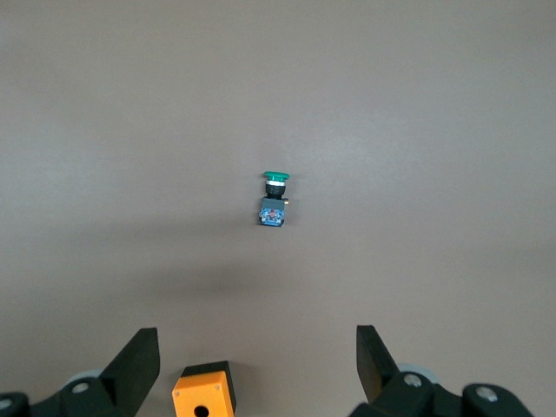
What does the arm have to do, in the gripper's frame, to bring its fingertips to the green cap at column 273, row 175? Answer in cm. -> Right 0.4 cm, up 7.1 cm, forward 33.1 cm.
